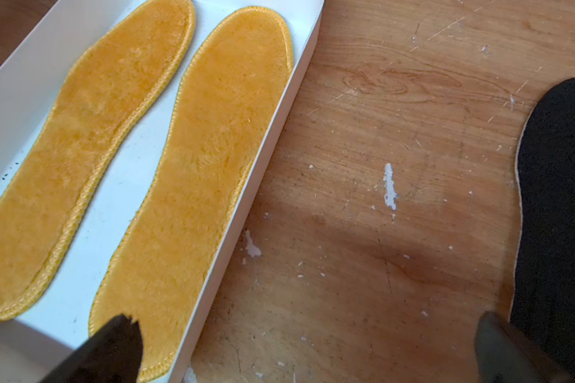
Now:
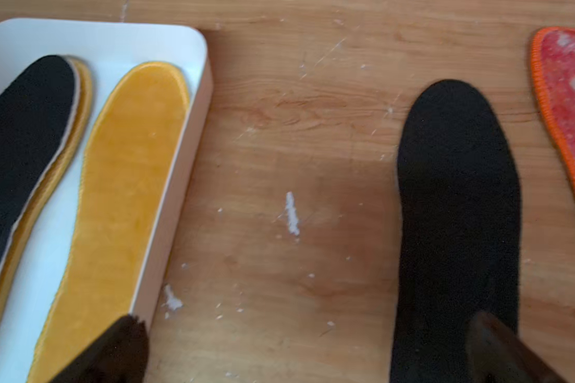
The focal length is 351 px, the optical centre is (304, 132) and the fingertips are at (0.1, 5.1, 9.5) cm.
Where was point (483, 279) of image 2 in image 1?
out of view
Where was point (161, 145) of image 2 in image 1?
[260, 88]
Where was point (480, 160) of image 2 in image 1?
out of view
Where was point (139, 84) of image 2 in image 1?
[243, 25]
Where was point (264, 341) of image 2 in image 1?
[347, 313]
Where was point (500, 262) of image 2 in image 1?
out of view
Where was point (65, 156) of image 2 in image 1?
[163, 79]
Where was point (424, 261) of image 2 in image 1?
[546, 270]
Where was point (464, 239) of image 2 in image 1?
out of view
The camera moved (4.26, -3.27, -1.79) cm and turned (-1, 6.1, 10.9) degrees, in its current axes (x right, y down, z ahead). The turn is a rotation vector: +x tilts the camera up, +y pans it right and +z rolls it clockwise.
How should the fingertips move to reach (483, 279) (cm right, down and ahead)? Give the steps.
In image 1: out of view, so can't triangulate
Depth by eye: about 20.8 cm
Right of the camera: about 10.7 cm
Down from the camera: about 8.2 cm
From the fingertips = (right, down, depth) - fingertips = (10.7, 8.2, 20.8) - (0.1, 5.1, 9.5) = (10.6, 3.1, 11.3) cm
Between the fingers? no
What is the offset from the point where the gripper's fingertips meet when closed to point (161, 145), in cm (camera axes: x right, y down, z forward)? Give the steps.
In image 1: (260, 88)
Lens distortion: small
With the camera's turn undone = (260, 88) rotated by (1, -6.1, -10.9) degrees = (213, 94)
Shift in x = 213 - 161 = 52 px
Pixels from centre = 213 - 304 = -91 px
Depth = (focal length * move right - pixels from centre * move ahead) / shift = (351 * 4.26 - (-91) * (-1.79)) / 52 = (1495.26 - 162.89) / 52 = 1332.37 / 52 = 25.6 cm
Right of the camera = (x - centre x) * depth / focal length = (161 - 304) * 25.6 / 351 = -10.4 cm
Down from the camera = (y - centre y) * depth / focal length = (145 - 132) * 25.6 / 351 = 0.9 cm
From the fingertips = (right, down, depth) - fingertips = (-10.4, 0.9, 25.6) - (0.1, 5.1, 9.5) = (-10.5, -4.2, 16.1) cm
Between the fingers? no
